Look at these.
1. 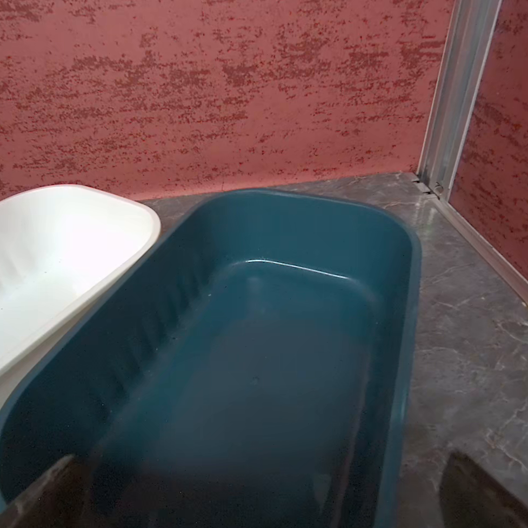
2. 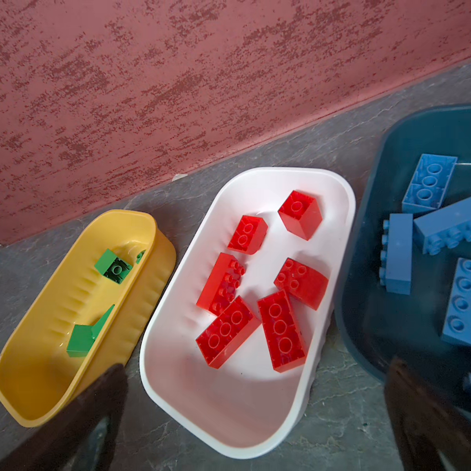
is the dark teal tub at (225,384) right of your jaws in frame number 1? no
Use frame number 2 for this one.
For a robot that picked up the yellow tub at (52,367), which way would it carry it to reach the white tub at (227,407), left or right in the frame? right
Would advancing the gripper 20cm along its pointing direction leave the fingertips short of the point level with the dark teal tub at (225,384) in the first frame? no
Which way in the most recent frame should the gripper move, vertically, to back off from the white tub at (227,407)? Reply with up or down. up
